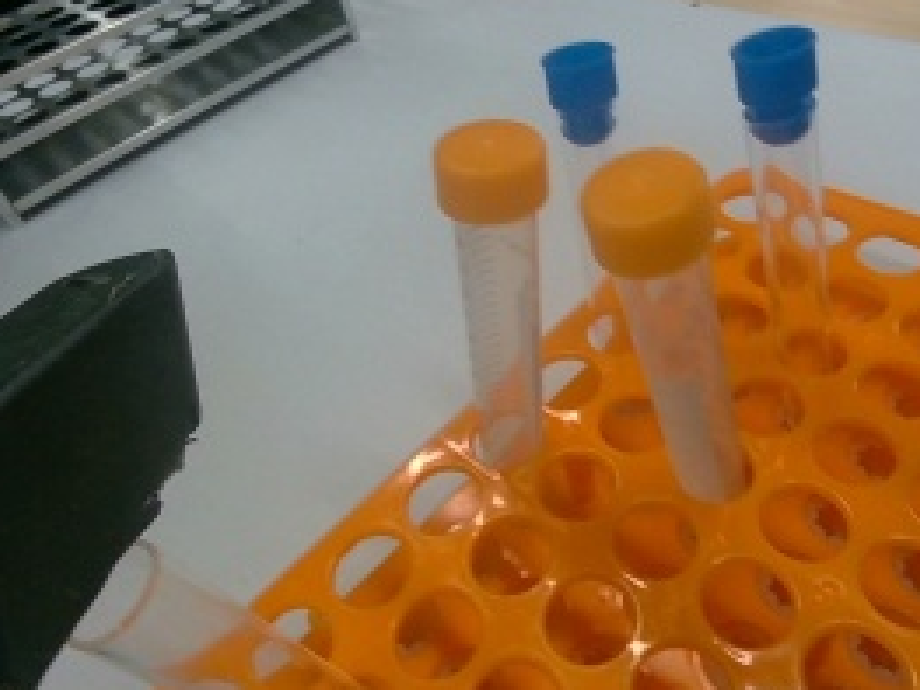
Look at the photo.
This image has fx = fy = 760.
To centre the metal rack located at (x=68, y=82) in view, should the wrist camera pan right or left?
left
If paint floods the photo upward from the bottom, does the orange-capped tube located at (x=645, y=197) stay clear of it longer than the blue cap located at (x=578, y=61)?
no
